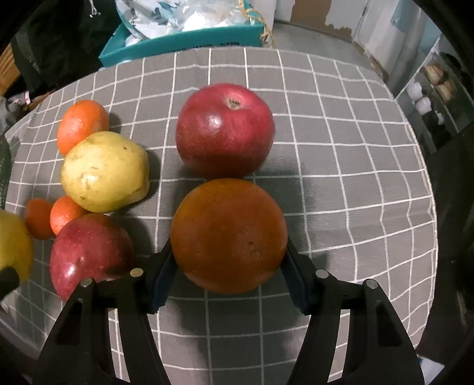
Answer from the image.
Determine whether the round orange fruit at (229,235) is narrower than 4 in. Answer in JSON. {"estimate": true}
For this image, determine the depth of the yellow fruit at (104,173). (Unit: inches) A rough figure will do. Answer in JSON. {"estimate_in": 4}
